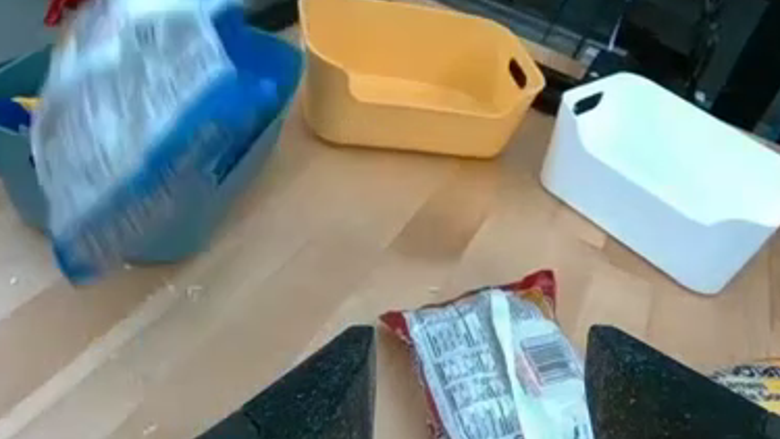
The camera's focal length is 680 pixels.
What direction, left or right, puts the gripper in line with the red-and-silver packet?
Right.

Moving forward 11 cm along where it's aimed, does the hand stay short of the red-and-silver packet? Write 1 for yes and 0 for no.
1

